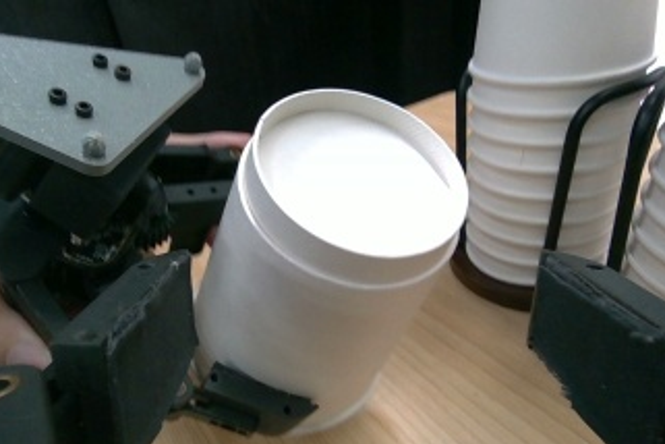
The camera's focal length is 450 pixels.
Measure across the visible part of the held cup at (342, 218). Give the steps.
Actual span ≈ 11.9 cm
Endpoints: (273, 435), (381, 99)
Span in pixels = sqrt((381 - 273)^2 + (435 - 99)^2) = 353 px
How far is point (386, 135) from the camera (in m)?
0.144
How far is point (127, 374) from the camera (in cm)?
6.6
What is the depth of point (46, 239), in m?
0.147
